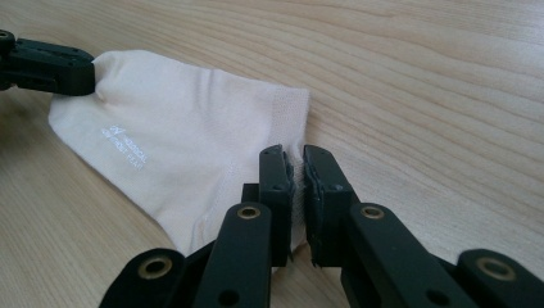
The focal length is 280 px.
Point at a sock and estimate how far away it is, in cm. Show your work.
Position in the image: (175, 125)
Opposite edges: (126, 194), (237, 76)
Size in the image = √((237 - 126)² + (194 - 76)²) = 162 px
Actual size ≈ 8.2 cm
Depth = focal length · actual size / size in the image = 280 · 8.2 / 162 = 14.2 cm
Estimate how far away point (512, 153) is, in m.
0.108
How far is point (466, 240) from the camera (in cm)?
9.9
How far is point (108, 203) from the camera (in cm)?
14.8
